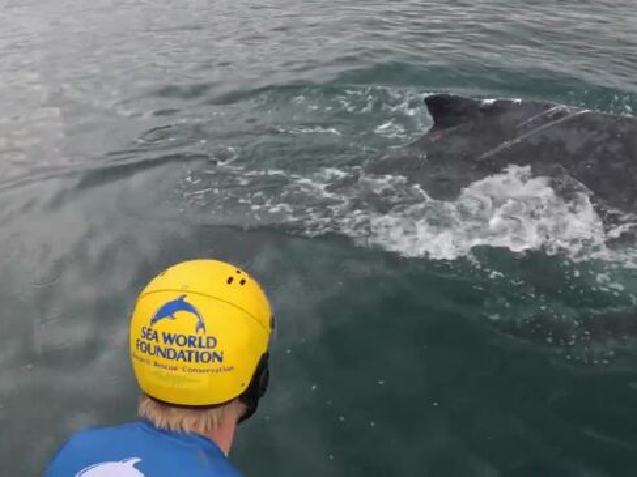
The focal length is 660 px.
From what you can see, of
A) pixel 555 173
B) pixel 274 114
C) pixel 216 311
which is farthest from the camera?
pixel 274 114

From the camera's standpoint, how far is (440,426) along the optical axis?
587 cm

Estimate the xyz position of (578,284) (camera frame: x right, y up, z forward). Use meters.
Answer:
(3.00, -0.53, 7.49)

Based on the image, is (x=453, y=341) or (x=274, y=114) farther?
(x=274, y=114)

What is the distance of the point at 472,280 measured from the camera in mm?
7696

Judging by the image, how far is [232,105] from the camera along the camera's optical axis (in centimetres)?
1380

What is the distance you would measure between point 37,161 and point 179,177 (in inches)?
115

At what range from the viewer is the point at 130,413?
6.37 meters

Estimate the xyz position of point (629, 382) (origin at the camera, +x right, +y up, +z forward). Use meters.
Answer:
(2.94, -1.36, 6.12)

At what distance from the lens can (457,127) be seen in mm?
9176

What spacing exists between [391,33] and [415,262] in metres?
12.1

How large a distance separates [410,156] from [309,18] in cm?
1272

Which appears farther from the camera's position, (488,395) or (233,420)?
(488,395)

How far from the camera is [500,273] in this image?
25.4 ft

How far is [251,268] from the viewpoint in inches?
322

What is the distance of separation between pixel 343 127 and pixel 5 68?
9864mm

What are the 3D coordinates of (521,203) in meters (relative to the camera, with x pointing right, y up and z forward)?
(2.65, 0.46, 8.52)

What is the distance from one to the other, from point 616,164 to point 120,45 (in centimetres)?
1473

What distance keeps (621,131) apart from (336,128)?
5.29 meters

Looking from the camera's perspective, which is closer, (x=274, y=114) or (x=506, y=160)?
(x=506, y=160)

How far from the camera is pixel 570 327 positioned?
22.4 feet

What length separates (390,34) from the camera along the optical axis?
1842 centimetres

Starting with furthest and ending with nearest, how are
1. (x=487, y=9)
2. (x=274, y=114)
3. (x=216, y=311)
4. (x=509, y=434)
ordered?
1. (x=487, y=9)
2. (x=274, y=114)
3. (x=509, y=434)
4. (x=216, y=311)
